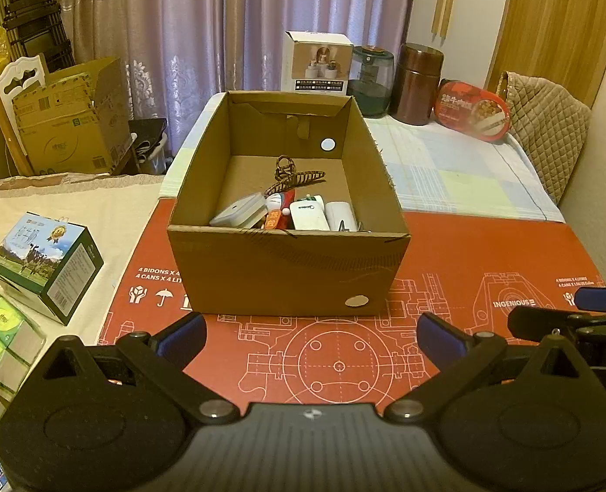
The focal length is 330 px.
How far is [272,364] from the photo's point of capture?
0.315 meters

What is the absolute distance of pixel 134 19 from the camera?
1.176 meters

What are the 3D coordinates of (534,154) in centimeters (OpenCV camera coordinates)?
(73.3, -28.6, 81.2)

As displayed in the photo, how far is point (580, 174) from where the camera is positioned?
845mm

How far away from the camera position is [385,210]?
33.4cm

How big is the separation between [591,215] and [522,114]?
18.88 inches

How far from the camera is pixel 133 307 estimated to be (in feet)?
1.121

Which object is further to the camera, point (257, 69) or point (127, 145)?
point (257, 69)

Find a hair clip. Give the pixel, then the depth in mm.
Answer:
[292,175], 503 mm

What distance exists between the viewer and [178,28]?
126.4 centimetres

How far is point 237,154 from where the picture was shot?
0.569 meters

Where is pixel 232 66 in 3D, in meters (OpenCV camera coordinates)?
(-0.350, -0.865, 1.383)

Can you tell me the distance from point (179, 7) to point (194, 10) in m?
0.080

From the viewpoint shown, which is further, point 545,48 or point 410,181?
point 545,48

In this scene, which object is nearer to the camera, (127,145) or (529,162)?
(529,162)

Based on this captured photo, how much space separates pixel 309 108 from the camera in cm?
50.4

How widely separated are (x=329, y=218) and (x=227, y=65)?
51.96 inches

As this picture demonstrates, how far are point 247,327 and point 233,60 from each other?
4.711 feet

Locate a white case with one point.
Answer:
(308, 216)
